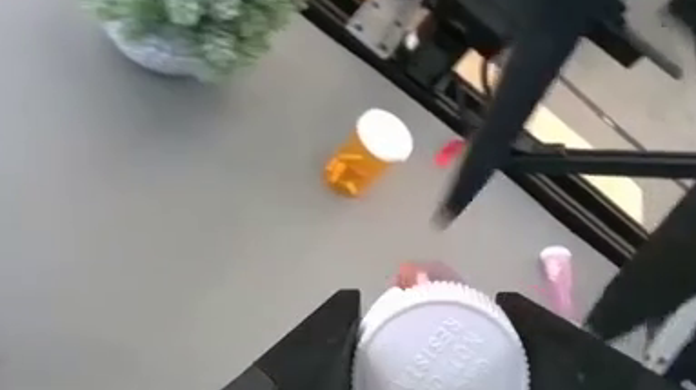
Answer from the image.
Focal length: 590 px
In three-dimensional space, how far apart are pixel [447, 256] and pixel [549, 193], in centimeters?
17.7
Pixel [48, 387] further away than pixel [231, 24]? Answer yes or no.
no
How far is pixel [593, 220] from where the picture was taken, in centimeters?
63.5
